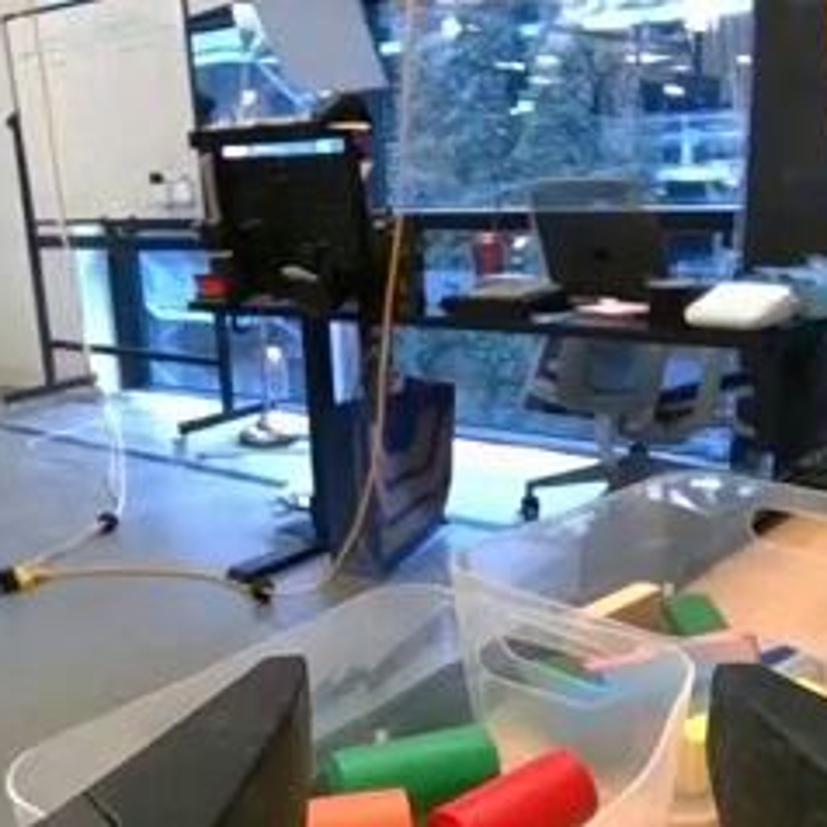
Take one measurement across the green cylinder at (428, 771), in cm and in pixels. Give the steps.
Real size ≈ 6.4 cm
Endpoints: (329, 791), (499, 758)
Apparent size = sqrt((499 - 329)^2 + (791 - 758)^2) = 173 px
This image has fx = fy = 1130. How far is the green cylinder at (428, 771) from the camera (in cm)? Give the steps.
Depth = focal length * real size / apparent size = 1130 * 6.4 / 173 = 41.8 cm
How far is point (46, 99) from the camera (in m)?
4.291
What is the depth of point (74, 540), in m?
3.420
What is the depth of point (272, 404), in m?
4.508
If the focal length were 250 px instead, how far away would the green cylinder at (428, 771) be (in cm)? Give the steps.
Depth = focal length * real size / apparent size = 250 * 6.4 / 173 = 9.2 cm
